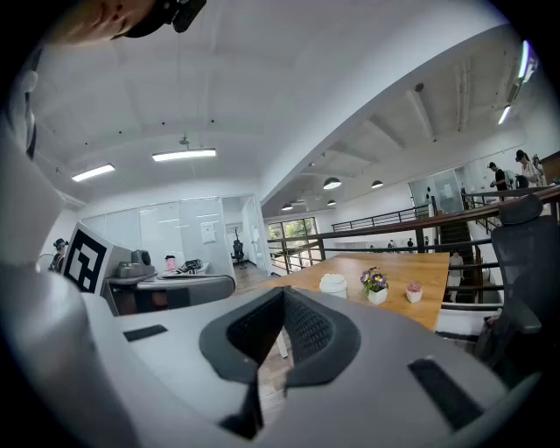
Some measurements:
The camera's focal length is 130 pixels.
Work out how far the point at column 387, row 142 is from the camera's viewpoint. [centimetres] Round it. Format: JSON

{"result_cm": 333}

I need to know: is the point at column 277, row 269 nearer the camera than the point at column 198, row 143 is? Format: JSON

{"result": false}

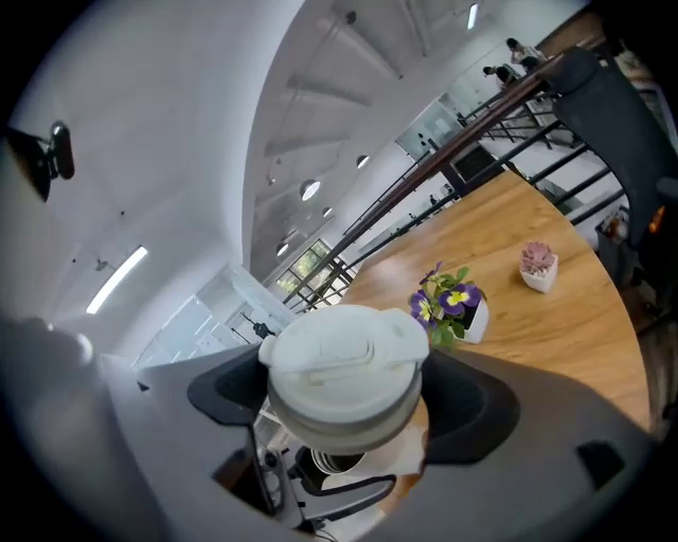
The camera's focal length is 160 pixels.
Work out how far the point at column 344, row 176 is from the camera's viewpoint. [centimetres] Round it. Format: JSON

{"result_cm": 544}

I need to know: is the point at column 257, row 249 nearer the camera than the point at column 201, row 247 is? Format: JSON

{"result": false}

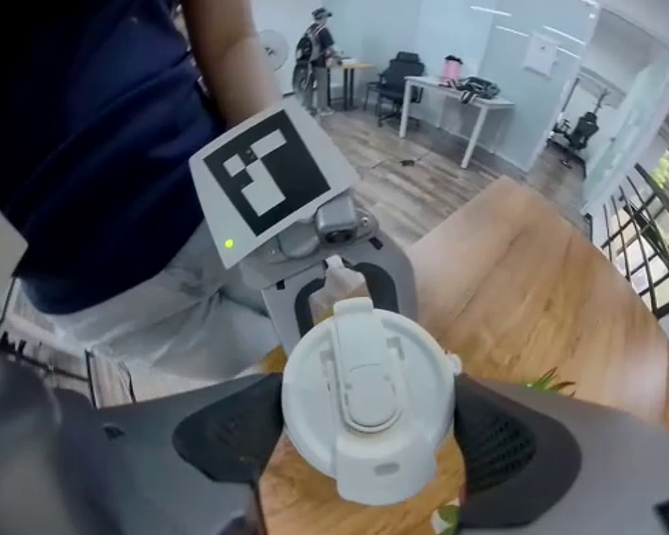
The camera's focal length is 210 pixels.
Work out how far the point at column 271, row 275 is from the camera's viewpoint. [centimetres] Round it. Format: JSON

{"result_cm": 15}

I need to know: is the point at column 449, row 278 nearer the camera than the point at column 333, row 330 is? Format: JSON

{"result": false}

